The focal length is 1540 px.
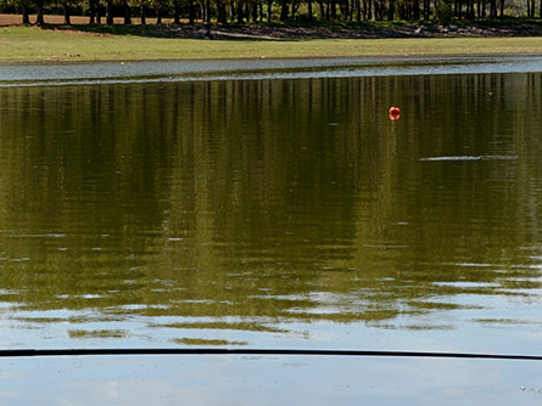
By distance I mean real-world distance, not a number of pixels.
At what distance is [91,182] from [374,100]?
19.3m

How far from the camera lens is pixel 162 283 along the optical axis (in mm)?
14242

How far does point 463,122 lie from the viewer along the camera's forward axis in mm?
33146

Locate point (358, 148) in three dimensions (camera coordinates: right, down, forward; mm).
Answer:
(1526, -949, 27034)

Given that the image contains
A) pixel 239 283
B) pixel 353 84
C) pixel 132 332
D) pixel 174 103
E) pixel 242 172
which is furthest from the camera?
pixel 353 84

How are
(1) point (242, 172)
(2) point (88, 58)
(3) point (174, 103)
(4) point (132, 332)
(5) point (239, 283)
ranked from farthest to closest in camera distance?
1. (2) point (88, 58)
2. (3) point (174, 103)
3. (1) point (242, 172)
4. (5) point (239, 283)
5. (4) point (132, 332)

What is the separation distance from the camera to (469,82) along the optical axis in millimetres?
49985

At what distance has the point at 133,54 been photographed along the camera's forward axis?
71345mm

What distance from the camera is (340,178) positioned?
74.7ft

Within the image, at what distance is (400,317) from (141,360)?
8.35 ft

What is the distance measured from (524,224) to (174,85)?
3095 centimetres

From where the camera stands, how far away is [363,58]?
71.4m

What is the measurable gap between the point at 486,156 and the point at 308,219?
800cm

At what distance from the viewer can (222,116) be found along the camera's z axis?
3499 cm

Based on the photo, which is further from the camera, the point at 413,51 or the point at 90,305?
the point at 413,51

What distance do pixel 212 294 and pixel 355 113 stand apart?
22212 mm

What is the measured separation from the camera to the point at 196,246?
16.4 meters

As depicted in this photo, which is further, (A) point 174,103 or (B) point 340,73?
(B) point 340,73

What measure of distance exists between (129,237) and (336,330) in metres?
5.25

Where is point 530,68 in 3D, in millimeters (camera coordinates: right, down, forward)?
(9888, -5154, 59481)

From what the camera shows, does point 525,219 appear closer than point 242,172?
Yes

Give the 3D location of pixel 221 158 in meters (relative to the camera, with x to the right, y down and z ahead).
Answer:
(-0.82, -0.73, 25.33)

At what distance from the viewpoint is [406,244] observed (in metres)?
16.7
